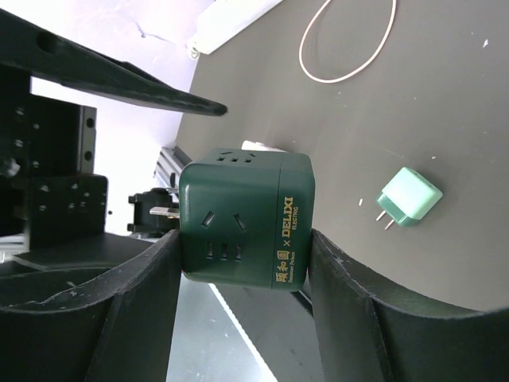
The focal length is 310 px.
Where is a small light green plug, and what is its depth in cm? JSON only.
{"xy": [408, 196], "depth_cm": 29.0}
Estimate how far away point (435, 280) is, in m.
0.290
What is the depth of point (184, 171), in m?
0.133
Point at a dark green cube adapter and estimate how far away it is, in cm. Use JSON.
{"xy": [238, 219], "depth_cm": 12.9}
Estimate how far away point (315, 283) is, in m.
0.122
